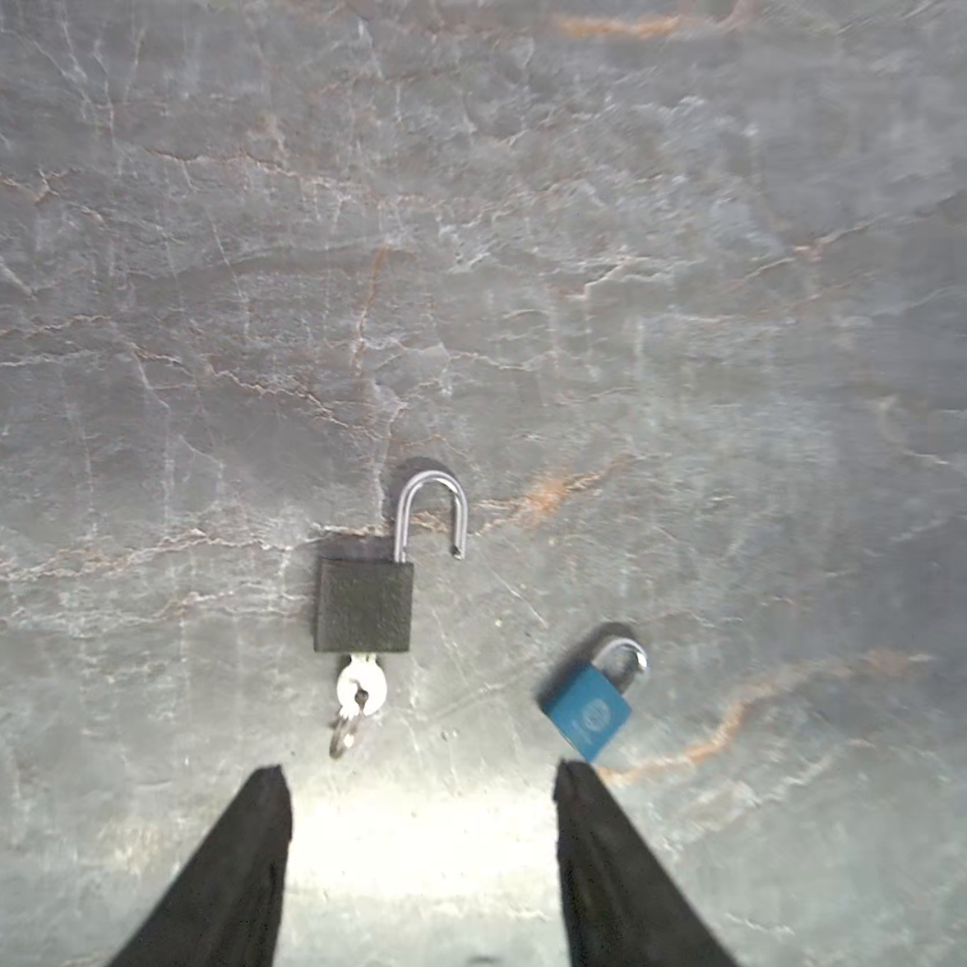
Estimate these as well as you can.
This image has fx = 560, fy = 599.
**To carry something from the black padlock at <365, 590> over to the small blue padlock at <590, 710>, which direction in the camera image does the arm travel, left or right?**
Right.

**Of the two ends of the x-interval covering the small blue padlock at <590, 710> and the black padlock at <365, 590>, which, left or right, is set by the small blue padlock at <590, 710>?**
Right.

